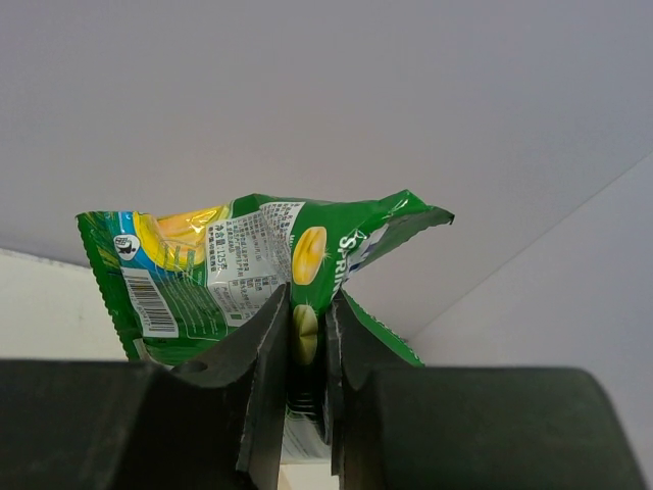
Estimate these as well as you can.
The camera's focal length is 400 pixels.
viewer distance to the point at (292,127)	15.4 inches
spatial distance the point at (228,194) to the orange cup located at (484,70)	not in frame
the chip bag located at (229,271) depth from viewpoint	6.1 inches
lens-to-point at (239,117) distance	15.0 inches
